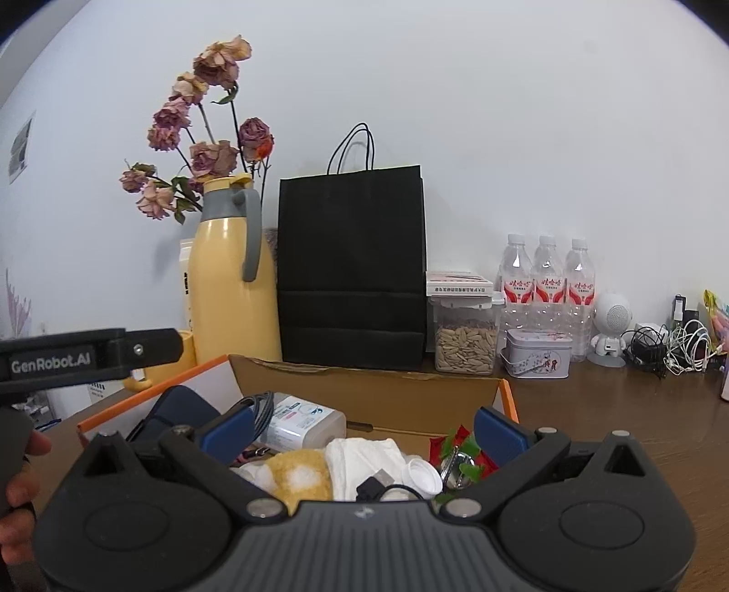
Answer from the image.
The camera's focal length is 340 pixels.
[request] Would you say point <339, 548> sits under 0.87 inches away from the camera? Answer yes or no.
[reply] No
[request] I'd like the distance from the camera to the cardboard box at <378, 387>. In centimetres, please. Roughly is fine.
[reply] 35 centimetres
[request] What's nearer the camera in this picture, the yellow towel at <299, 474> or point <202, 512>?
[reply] Point <202, 512>
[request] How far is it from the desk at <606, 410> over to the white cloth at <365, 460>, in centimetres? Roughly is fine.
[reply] 35 centimetres
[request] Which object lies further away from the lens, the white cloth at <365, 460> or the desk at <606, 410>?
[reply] The desk
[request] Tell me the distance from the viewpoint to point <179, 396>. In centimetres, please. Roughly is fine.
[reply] 29 centimetres
